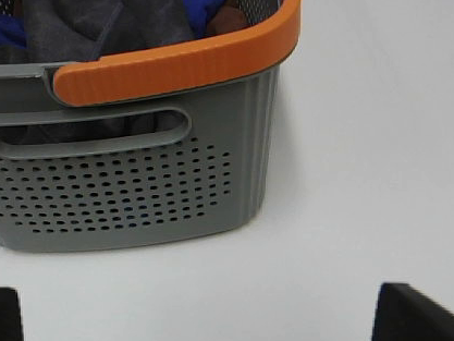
Would shoving the grey perforated basket at (123, 184) rightward bring it closer to the middle of the picture?
yes

To set a cup down as far from the towel at (94, 5) as possible, which side of the image should it go on, left or right?
right

Viewed in portrait after an anticlockwise quarter-turn, does the grey perforated basket at (123, 184) lie toward the top or bottom?
bottom

